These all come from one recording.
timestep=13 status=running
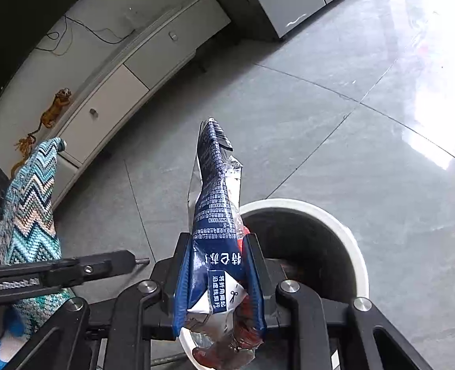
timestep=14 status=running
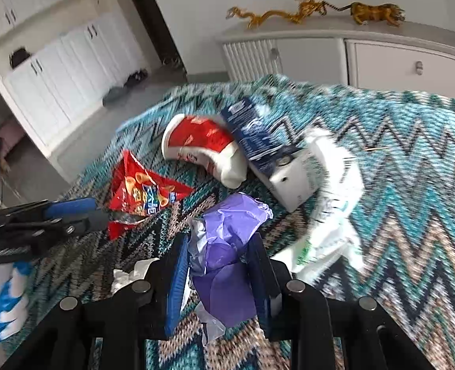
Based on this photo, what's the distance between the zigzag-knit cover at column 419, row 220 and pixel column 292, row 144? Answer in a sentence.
As the crow flies, the zigzag-knit cover at column 419, row 220 to pixel column 292, row 144 is 15.7 cm.
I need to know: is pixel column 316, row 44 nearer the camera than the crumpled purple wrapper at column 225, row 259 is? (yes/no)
No
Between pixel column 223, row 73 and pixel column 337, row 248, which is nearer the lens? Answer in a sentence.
Looking at pixel column 337, row 248 and pixel column 223, row 73, the camera sits closer to pixel column 337, row 248.
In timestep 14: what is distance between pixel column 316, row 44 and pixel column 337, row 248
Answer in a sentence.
The vector from pixel column 316, row 44 to pixel column 337, row 248 has a length of 94.1 cm.
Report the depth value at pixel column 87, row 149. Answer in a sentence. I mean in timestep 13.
The z-distance from the camera to pixel column 87, row 149 is 114.7 cm.
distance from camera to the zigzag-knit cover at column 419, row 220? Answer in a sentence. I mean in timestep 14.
The zigzag-knit cover at column 419, row 220 sits 15.3 cm from the camera.
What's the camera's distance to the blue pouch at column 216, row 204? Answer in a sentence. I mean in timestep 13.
The estimated depth of the blue pouch at column 216, row 204 from the camera is 12.0 cm.
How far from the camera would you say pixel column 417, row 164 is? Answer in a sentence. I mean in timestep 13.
As far as I can tell, pixel column 417, row 164 is 45.9 cm from the camera.
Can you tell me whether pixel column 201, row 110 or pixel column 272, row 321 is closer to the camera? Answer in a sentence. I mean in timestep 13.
Comparing pixel column 201, row 110 with pixel column 272, row 321, the nearer to the camera is pixel column 272, row 321.
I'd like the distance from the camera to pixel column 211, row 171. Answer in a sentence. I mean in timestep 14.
The camera sees pixel column 211, row 171 at a depth of 23.5 cm.
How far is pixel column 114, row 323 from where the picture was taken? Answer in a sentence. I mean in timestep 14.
The estimated depth of pixel column 114, row 323 from the camera is 5.6 cm.
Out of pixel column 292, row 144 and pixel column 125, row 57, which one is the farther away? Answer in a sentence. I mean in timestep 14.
For pixel column 292, row 144 versus pixel column 125, row 57, the deeper object is pixel column 125, row 57.
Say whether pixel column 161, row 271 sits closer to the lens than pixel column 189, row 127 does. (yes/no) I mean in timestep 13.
Yes
